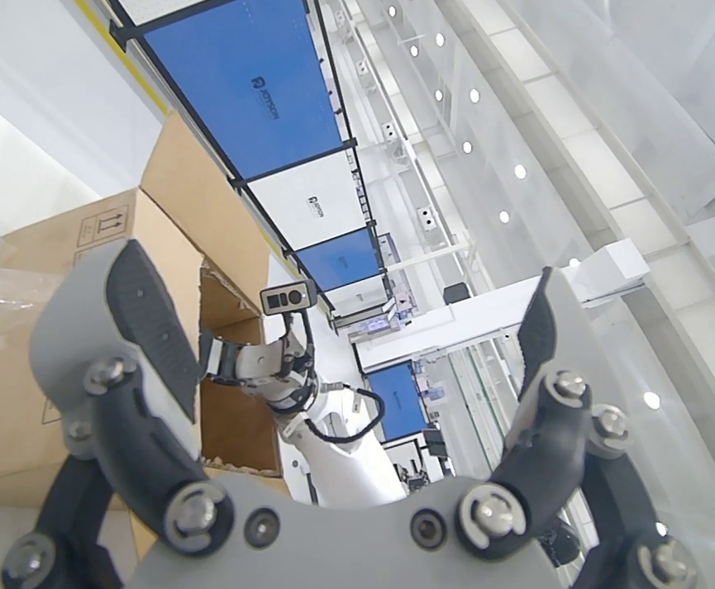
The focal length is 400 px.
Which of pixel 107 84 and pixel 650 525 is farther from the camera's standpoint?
pixel 107 84

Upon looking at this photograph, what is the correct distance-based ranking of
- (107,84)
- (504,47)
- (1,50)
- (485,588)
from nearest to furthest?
(485,588), (1,50), (107,84), (504,47)

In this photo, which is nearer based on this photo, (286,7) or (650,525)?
(650,525)

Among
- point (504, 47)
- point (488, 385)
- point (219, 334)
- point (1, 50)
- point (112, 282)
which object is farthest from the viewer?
point (488, 385)

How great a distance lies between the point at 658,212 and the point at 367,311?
12.846ft

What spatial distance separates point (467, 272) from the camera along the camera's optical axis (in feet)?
22.50

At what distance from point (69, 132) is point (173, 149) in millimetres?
1483

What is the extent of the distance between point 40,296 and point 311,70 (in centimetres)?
271.1

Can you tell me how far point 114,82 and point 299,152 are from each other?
5.205ft

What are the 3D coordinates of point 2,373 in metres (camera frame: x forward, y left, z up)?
(0.293, 0.274, -0.063)

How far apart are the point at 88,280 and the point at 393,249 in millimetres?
6661

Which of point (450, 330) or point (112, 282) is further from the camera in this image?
point (450, 330)

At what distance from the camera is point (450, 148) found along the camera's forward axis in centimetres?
701.6

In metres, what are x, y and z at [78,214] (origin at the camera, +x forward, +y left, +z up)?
(0.358, 0.268, 0.076)

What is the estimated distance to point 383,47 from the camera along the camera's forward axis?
7044mm

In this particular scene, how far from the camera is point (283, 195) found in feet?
12.10

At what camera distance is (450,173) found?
697.8cm

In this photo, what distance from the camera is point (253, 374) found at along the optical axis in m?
0.43

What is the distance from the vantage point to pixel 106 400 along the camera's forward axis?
73 mm

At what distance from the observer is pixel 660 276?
13.605 feet

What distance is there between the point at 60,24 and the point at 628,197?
533.8 cm

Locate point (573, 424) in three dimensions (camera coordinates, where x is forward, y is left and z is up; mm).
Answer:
(74, -39, -23)

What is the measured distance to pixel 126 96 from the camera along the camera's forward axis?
1.96 m
